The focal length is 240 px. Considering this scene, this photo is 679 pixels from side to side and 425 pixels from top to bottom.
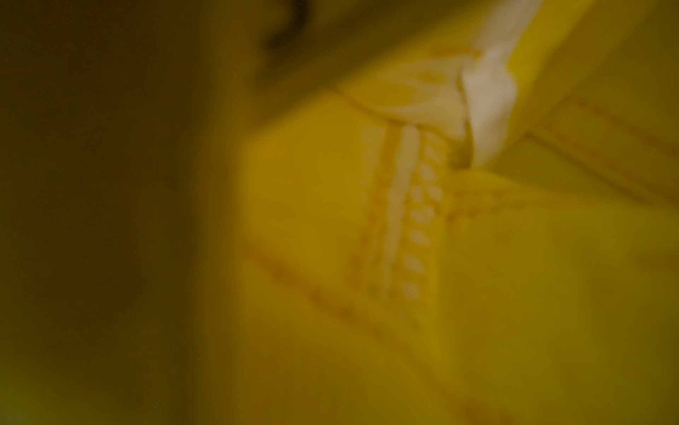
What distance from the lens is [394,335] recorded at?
77 mm

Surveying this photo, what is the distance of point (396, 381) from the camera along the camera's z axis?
0.072 metres

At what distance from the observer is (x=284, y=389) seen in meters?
0.063

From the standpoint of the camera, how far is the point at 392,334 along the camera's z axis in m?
0.077

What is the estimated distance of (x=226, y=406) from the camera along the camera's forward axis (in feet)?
0.196
